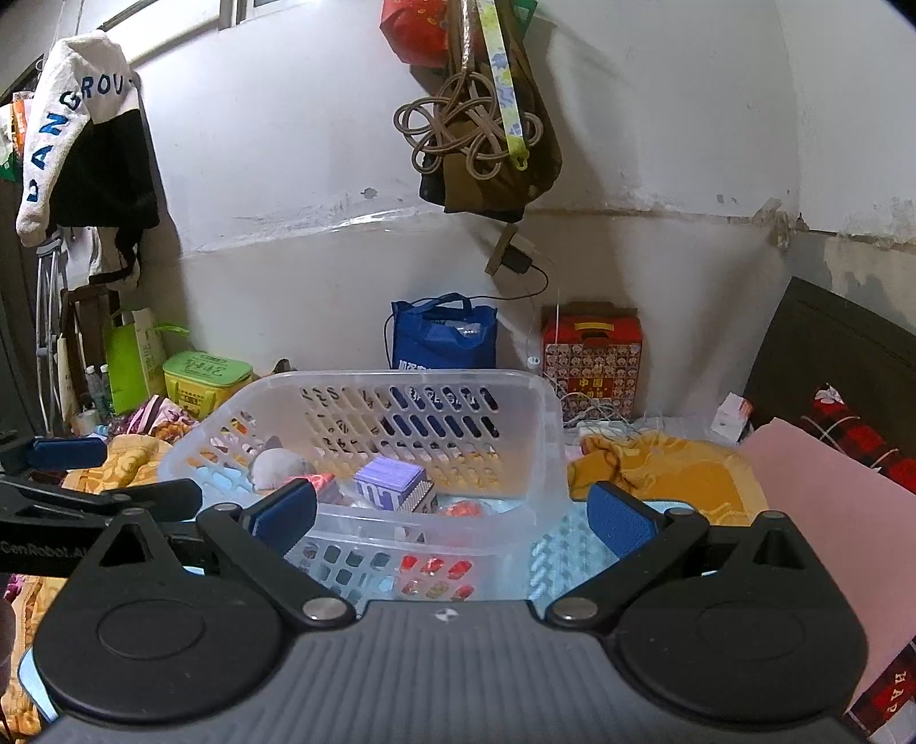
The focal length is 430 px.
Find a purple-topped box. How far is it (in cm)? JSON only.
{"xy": [386, 481], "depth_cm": 36.7}
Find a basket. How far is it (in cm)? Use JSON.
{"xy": [485, 432], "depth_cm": 37.6}
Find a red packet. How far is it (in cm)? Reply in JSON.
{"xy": [415, 29], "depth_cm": 64.3}
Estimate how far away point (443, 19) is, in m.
0.64
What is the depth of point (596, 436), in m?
0.93
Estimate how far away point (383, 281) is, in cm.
107.0
